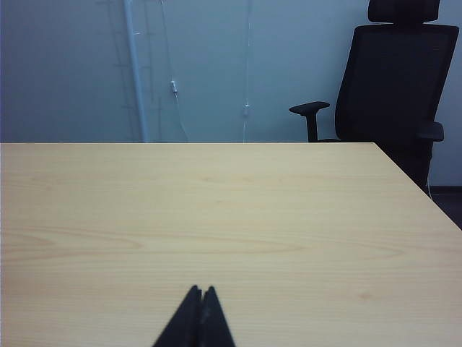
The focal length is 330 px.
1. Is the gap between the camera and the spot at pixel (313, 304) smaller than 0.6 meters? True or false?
true
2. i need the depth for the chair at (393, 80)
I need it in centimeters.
143.9 centimeters
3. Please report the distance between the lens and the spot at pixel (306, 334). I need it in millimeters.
281 millimeters
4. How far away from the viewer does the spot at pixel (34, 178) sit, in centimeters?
58.1 centimeters
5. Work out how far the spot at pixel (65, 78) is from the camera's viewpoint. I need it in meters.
1.825 meters
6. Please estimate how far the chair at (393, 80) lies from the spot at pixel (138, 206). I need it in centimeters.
134.4 centimeters
